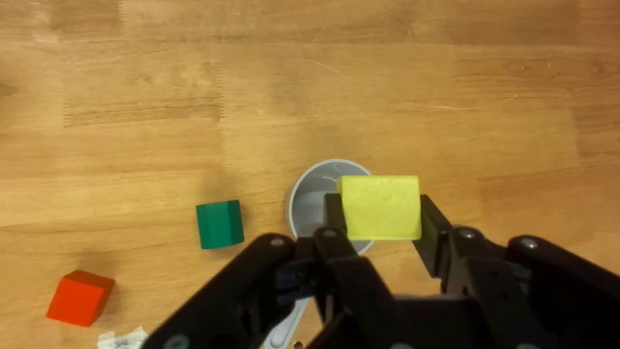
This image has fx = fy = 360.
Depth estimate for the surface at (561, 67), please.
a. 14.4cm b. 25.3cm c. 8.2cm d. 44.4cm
d
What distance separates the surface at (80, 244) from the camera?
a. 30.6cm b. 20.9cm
a
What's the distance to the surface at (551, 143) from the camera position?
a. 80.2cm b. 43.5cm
b
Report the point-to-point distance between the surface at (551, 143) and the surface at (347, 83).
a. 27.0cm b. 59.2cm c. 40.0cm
a
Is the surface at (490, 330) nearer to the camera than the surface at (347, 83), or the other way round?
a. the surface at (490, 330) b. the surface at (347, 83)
a
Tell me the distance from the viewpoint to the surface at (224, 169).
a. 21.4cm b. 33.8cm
b
